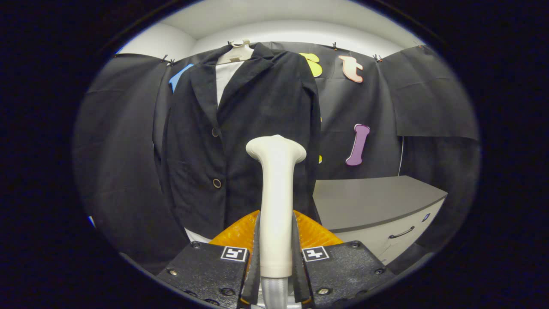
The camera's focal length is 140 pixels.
camera depth of the garment steamer @ <276, 201>:
12.4 centimeters
farthest of the surface at <317, 239> and the hanging jacket @ <240, 141>:
the hanging jacket @ <240, 141>
Euclidean the hanging jacket @ <240, 141>–the surface at <378, 194>:
41.5 centimeters
camera depth of the surface at <390, 151>:
73.2 centimeters
the surface at <378, 194> distance from viewpoint:
31.5 centimeters
depth reading for the surface at <183, 145>:
28.0 centimeters
lens-to-surface at <230, 143> distance:
28.2 centimeters
the surface at <277, 99> / the garment steamer @ <276, 201> distance:
25.0 centimeters
